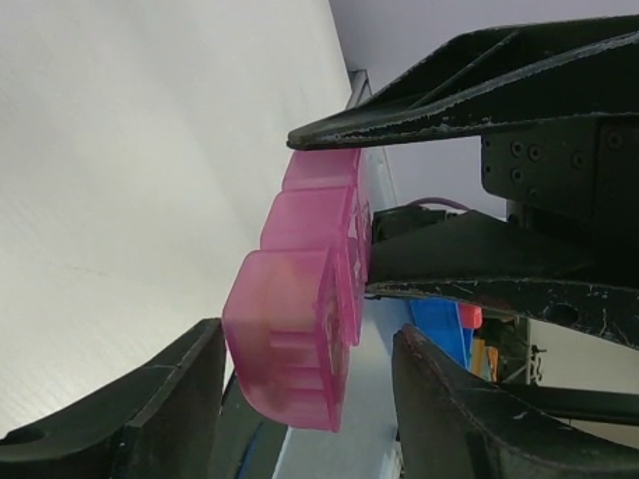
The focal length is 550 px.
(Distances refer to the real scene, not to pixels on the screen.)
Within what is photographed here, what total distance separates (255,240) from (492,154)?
0.30 m

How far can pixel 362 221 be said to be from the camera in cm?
16.5

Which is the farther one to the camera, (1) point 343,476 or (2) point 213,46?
(1) point 343,476

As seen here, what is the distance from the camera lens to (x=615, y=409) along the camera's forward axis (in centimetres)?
418.2

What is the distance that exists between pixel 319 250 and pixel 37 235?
20.3 cm

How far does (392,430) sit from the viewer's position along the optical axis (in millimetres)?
898

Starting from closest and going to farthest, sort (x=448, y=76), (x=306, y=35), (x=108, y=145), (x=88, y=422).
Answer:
1. (x=88, y=422)
2. (x=448, y=76)
3. (x=108, y=145)
4. (x=306, y=35)

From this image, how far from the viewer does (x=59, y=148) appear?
287mm

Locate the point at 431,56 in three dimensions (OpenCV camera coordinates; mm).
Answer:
(38, -62, 190)

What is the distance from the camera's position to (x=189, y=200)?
39.6 centimetres

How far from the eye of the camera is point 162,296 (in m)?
0.37

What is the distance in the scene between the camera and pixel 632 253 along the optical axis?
0.553 feet

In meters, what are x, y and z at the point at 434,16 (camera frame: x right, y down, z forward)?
(0.143, -0.278, 0.697)

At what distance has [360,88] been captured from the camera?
77.1 cm

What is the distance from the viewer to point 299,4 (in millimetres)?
581

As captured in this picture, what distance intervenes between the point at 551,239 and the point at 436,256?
0.130 feet

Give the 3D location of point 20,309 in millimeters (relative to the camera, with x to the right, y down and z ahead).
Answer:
(-148, 34, 262)

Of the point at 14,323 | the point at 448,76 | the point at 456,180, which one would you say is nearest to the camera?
the point at 448,76

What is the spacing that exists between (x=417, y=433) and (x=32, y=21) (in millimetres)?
275

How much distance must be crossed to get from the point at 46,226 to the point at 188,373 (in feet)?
0.69

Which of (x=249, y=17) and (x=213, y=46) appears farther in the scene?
(x=249, y=17)

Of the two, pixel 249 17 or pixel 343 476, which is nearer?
pixel 249 17

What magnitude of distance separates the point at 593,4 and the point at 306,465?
24.07 inches
